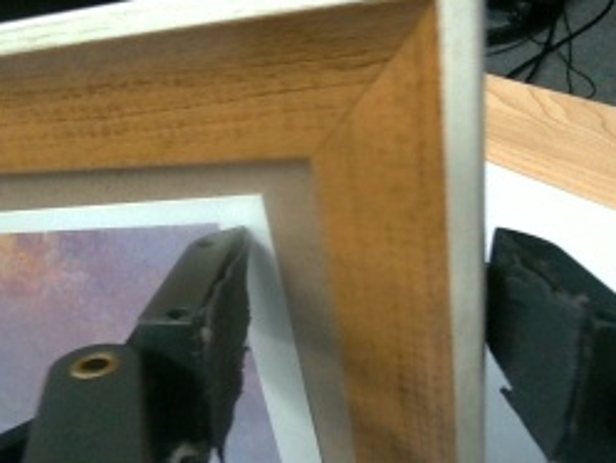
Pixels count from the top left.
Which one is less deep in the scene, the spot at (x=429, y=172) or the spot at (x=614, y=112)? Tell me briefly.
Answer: The spot at (x=429, y=172) is the nearer one.
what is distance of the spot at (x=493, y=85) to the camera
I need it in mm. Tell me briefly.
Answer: 391 millimetres.
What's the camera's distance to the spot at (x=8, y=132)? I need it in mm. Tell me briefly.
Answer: The camera is 112 millimetres from the spot at (x=8, y=132).
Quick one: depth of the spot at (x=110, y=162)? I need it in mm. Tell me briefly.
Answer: Roughly 93 millimetres from the viewpoint.
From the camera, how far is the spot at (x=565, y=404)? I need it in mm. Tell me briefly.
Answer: It's roughly 71 millimetres from the lens.
